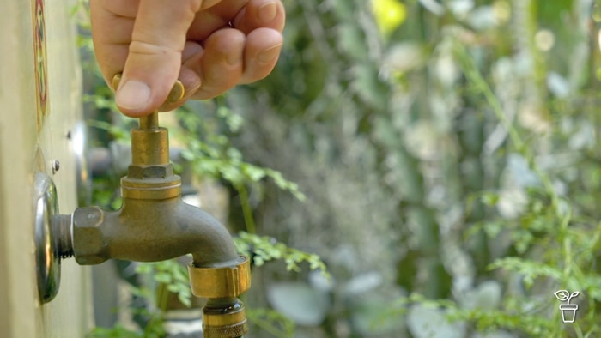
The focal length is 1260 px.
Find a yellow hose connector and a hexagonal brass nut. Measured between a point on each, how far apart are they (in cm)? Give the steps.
Yellow hose connector: pixel (221, 280), depth ≈ 61.7 cm
Hexagonal brass nut: pixel (88, 236), depth ≈ 57.5 cm
Gap across the image ≈ 6.2 cm
Depth gap = 61.7 - 57.5 = 4.2 cm
Straight-line distance = sqrt(gap across the image^2 + depth gap^2) = sqrt(6.2^2 + 4.2^2) = 7.5 cm
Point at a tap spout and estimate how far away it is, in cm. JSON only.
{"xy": [150, 234], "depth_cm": 59.1}
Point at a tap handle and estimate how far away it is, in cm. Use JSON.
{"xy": [154, 115], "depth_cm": 58.6}
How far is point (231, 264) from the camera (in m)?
0.616
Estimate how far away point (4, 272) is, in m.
0.440
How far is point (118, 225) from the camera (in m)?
0.589
